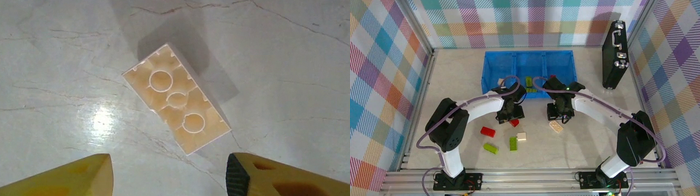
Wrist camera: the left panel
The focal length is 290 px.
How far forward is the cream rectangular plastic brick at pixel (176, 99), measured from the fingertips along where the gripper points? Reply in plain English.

69 mm more.

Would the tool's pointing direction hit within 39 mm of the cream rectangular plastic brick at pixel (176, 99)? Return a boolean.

true

